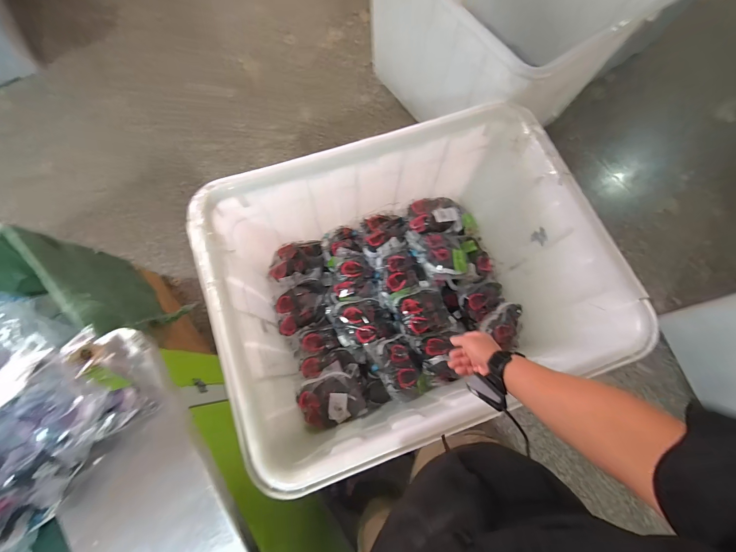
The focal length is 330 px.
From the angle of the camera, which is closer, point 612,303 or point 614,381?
point 612,303

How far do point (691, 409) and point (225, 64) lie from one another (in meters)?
2.25

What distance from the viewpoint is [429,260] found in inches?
43.12

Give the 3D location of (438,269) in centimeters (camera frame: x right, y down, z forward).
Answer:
(23.2, -2.2, 107.1)

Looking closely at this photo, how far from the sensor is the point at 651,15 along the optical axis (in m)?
1.07

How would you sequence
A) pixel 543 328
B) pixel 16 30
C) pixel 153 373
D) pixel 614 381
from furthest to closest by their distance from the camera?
1. pixel 16 30
2. pixel 614 381
3. pixel 543 328
4. pixel 153 373

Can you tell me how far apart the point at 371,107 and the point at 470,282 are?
45.72 inches

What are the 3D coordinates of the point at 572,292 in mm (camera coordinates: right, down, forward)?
(569, 46, 912)

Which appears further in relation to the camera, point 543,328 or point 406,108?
point 406,108

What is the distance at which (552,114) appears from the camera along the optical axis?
1466 millimetres

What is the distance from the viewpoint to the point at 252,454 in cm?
66.8

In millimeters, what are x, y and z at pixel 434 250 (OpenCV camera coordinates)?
(224, -87, 1098)

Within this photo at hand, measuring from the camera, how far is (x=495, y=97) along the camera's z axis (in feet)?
3.81

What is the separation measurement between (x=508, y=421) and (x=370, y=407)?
0.60 m

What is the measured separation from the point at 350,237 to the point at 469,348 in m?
0.68

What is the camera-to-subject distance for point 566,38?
1482mm

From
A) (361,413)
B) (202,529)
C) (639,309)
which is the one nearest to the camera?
(202,529)

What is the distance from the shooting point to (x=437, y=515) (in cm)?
37.8

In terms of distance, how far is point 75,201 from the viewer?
5.061 feet

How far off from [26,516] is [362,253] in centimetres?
95.7

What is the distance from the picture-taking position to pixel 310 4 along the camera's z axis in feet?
6.19

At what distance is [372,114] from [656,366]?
71.29 inches

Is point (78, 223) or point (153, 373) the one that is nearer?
point (153, 373)
